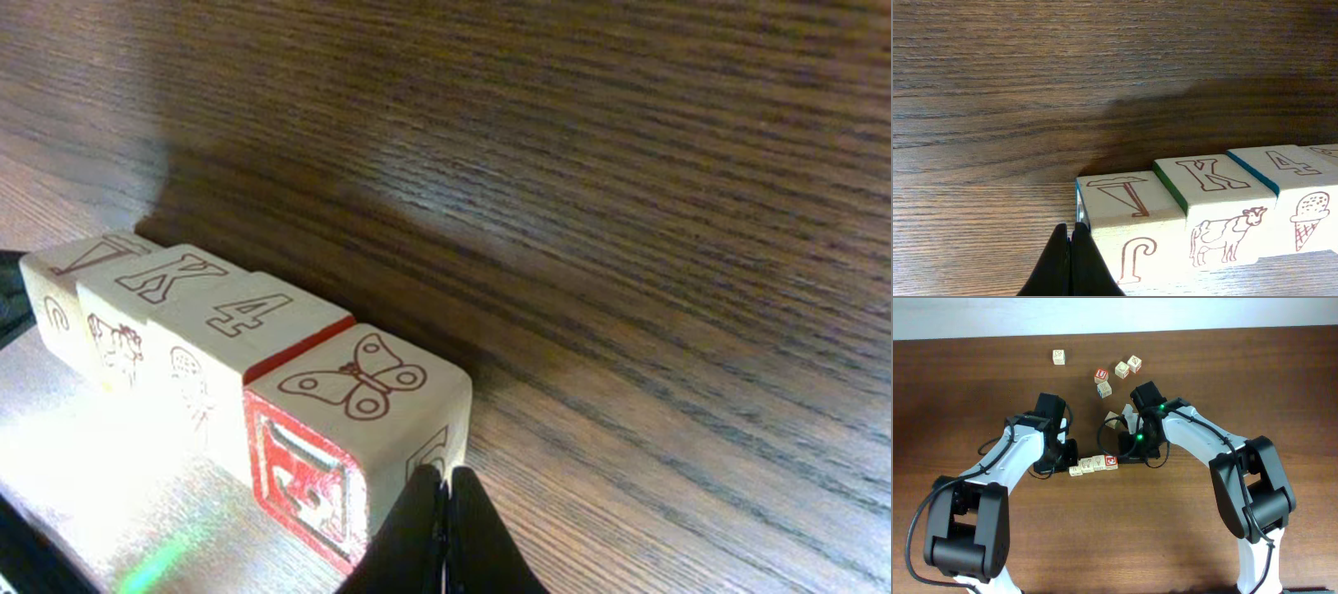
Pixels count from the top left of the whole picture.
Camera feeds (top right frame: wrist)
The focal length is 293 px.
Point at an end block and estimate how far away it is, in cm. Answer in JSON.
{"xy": [1131, 219], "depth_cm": 8.9}
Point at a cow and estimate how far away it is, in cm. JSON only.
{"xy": [1212, 208], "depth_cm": 9.0}
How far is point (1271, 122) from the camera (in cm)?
12.0
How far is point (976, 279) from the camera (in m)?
0.12
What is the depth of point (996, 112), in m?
0.10
